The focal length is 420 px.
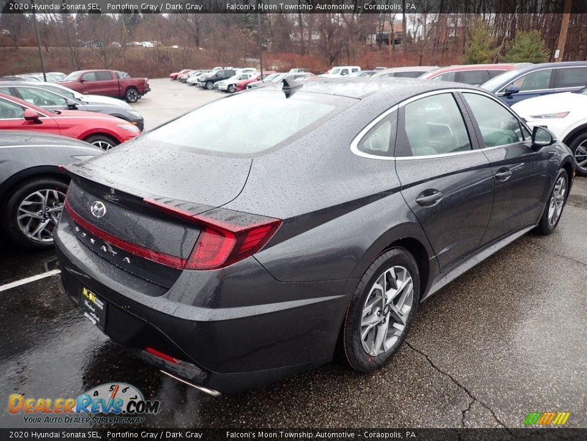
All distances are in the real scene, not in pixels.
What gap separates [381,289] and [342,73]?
26423mm

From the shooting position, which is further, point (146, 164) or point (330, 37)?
point (330, 37)

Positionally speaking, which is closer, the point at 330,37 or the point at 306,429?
the point at 306,429

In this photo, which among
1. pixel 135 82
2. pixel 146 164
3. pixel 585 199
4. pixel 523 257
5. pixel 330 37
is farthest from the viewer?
pixel 330 37

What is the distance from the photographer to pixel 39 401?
2.16 meters

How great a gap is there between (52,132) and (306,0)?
54.4 meters

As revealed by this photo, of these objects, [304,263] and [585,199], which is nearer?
[304,263]

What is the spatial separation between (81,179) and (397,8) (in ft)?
182

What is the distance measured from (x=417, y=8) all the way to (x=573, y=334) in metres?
53.8

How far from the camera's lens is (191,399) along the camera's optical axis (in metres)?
2.17

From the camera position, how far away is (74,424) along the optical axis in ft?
6.64

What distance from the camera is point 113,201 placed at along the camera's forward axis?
1966 mm

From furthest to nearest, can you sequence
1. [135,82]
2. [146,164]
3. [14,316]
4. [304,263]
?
[135,82], [14,316], [146,164], [304,263]

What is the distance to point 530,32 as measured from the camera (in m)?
24.2

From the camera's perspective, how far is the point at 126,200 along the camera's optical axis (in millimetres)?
1892

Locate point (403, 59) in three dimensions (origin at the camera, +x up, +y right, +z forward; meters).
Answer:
(16.86, 11.55, 43.59)

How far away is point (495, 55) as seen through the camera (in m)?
28.9

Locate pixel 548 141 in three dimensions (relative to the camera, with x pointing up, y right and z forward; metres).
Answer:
(0.68, 2.18, 3.55)

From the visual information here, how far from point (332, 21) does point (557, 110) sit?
50.3 metres

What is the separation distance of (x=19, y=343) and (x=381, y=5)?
2189 inches

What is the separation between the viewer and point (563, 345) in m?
2.61

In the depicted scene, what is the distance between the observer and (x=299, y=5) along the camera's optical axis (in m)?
54.3

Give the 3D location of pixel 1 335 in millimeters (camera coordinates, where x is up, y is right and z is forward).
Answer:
(-748, -1905, 2717)
